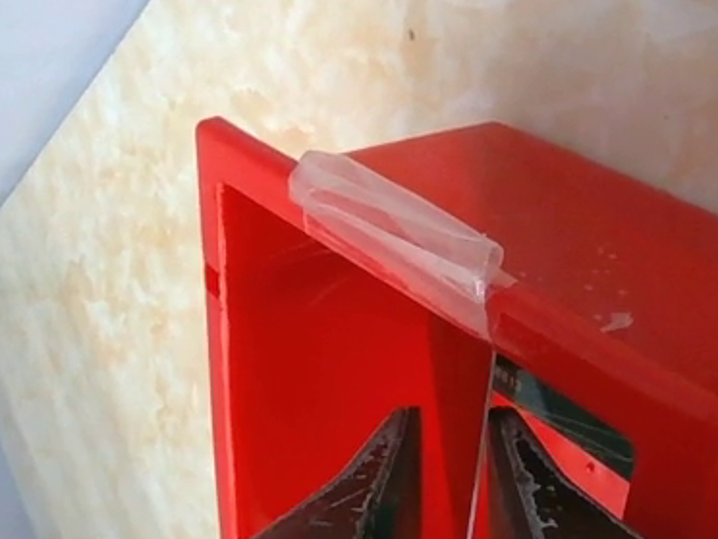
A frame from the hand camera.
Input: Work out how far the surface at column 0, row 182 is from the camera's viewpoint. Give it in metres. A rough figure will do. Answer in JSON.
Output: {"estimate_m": 0.59}
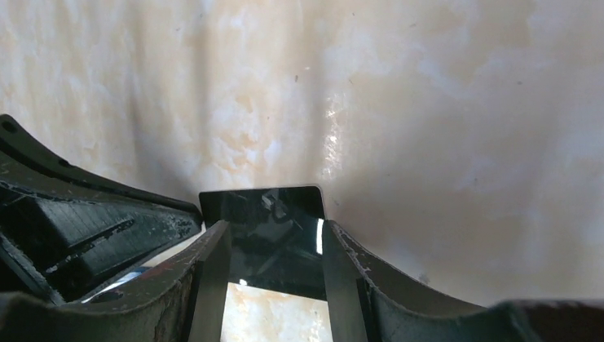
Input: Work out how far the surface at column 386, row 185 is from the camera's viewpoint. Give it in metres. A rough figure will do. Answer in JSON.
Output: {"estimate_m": 0.13}
